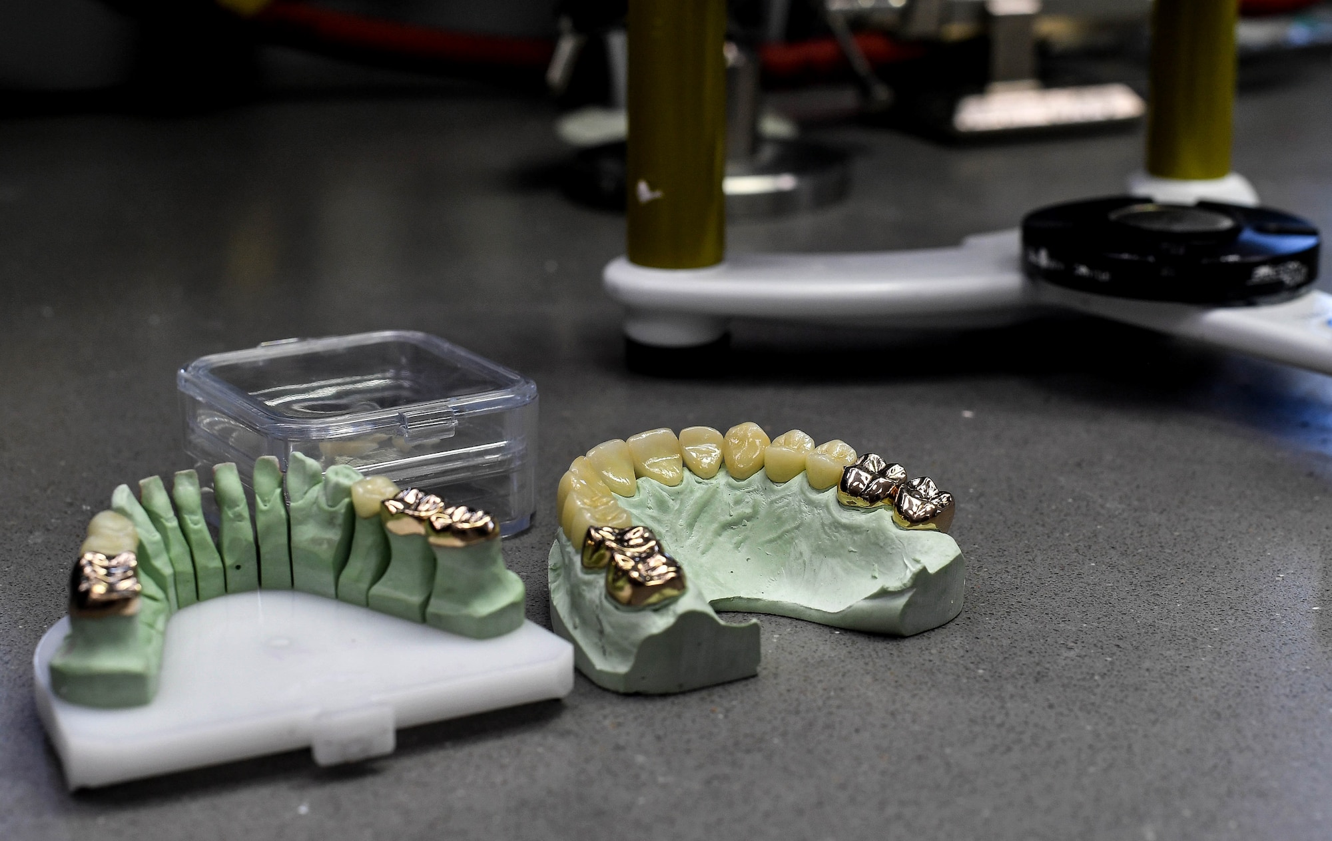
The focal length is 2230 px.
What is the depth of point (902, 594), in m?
0.337
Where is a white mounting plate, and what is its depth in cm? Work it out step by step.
Position in the image: (292, 686)
Opposite edges: (40, 714), (571, 650)
Apparent span = sqrt((571 - 40)^2 + (714 - 650)^2) = 535 px
Actual span: about 7.5 cm
Distance from the camera = focal length * actual span / apparent span = 2230 * 7.5 / 535 = 31.3 cm
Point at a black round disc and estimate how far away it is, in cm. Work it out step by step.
Position in the image: (1171, 252)
Opposite edges: (1021, 241), (1317, 260)
Apparent span = sqrt((1317 - 1021)^2 + (260 - 241)^2) = 297 px
Actual span: about 5.8 cm
Distance from the camera = focal length * actual span / apparent span = 2230 * 5.8 / 297 = 43.5 cm
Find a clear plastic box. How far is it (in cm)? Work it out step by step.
Position in the image: (373, 415)
Opposite edges: (176, 383), (535, 439)
Apparent span = sqrt((535 - 176)^2 + (439 - 383)^2) = 363 px
Actual span: about 6.1 cm
Distance from the camera = focal length * actual span / apparent span = 2230 * 6.1 / 363 = 37.5 cm
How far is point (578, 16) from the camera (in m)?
0.631
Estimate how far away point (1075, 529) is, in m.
0.381
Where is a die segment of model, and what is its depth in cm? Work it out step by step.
Position in the image: (318, 522)
Opposite edges: (317, 462), (320, 595)
Apparent span = sqrt((320 - 317)^2 + (595 - 462)^2) = 133 px
Actual span: about 2.0 cm
Distance from the camera = focal length * actual span / apparent span = 2230 * 2.0 / 133 = 33.5 cm
